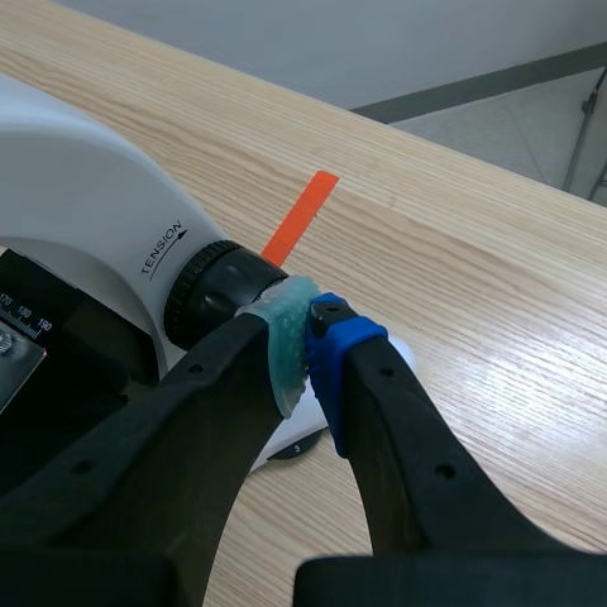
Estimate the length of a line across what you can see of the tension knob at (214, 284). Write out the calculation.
Physical size ≈ 4.9 cm
Edge pixels: (163, 323), (255, 254)
Apparent size = √((255 - 163)² + (323 - 254)²) = 115 px
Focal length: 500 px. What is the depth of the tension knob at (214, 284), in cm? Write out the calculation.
Depth = focal length · physical size / apparent size = 500 · 4.9 / 115 = 21.3 cm
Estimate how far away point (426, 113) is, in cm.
137.8
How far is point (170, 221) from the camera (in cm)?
19.3
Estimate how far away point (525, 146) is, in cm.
131.9
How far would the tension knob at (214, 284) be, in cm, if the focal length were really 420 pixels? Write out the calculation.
Depth = focal length · physical size / apparent size = 420 · 4.9 / 115 = 17.9 cm
